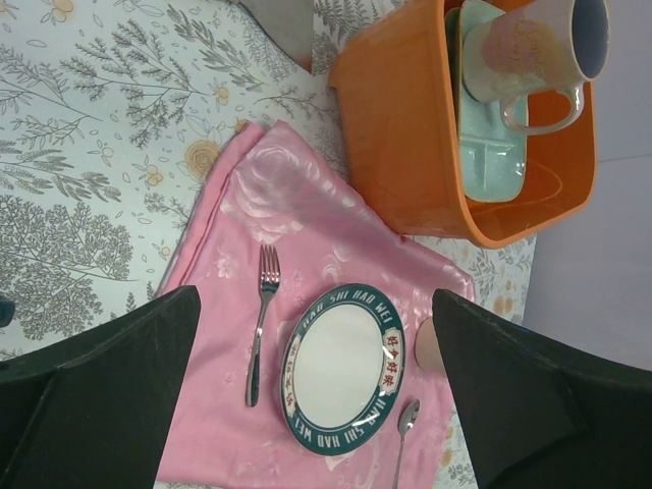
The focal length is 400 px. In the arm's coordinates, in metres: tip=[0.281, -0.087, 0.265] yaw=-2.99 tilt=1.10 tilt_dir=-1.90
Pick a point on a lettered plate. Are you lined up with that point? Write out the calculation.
Lettered plate: pixel (344, 354)
Where the gripper would land if it went straight down: (121, 276)
Gap right in the picture ≈ 0.251 m
Gap up in the picture ≈ -0.100 m
Picture right, in the arm's axes = (cos(yaw), sin(yaw)) = (cos(-2.99), sin(-2.99)) = (-0.989, -0.151)
Picture up, in the arm's axes = (-sin(yaw), cos(yaw)) = (0.151, -0.989)
Move = gap right * picture right + gap up * picture up = 0.251 * (-0.989, -0.151) + (-0.100) * (0.151, -0.989) = (-0.263, 0.061) m
Goal = tip + move = (0.281, -0.087) + (-0.263, 0.061) = (0.018, -0.026) m
Distance to move = sqrt((-0.263)^2 + 0.061^2) = 0.270 m
Lined up (within 0.02 m)? 0.270 >= 0.02, so no
